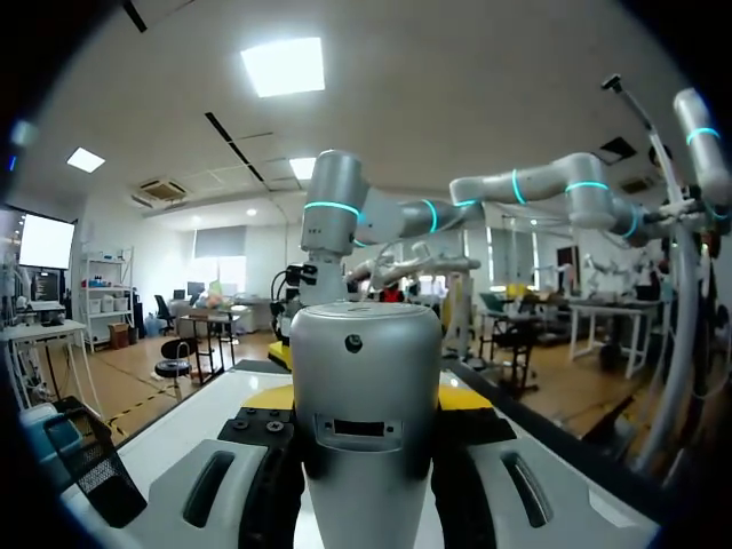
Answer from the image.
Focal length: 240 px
- In this image, is the spot at pixel x=204, y=343 over 2 m away from the camera? (yes/no)
- Yes.
- what depth is the spot at pixel x=278, y=187 at
- 3.56 m.
- Checking: how far is the spot at pixel x=490, y=164 from my camera right now?
- 2.73 m.
- From the camera, how far is the spot at pixel x=228, y=285?
- 4.48 m.
- The spot at pixel x=312, y=154 — depth?
- 2.68 m.
- Which one's further back, the spot at pixel x=551, y=269 or the spot at pixel x=451, y=95?
- The spot at pixel x=551, y=269.
- Estimate, in the real 3D scene, the distance from the spot at pixel x=278, y=187 to the spot at pixel x=490, y=164.
- 3.25 m.
